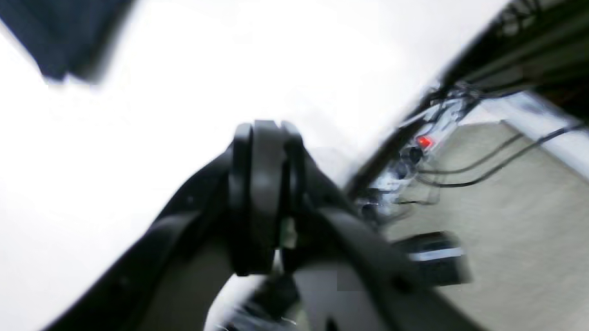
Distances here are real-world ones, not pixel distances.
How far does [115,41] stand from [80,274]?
0.189 metres

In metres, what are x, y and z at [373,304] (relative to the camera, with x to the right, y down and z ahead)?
(0.013, 0.023, 0.060)

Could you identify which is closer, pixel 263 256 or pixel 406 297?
pixel 406 297

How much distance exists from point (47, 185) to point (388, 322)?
0.294 m

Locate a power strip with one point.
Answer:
(416, 152)

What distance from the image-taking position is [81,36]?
8.76 inches

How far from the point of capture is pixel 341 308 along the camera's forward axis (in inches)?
2.87

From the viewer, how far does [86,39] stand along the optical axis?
0.222m

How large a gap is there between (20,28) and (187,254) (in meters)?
0.265

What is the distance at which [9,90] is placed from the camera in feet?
0.809

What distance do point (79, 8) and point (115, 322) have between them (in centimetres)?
24.0

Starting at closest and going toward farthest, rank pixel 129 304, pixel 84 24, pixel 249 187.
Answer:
pixel 129 304, pixel 249 187, pixel 84 24

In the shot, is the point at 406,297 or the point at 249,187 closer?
the point at 406,297

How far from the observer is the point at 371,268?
0.065 meters

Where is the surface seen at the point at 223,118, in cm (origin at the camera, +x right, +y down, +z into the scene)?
(-4.7, -3.1, 22.6)

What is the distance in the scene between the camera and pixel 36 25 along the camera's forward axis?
22.6cm

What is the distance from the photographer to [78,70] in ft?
0.773

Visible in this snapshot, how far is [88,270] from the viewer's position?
27.1 centimetres
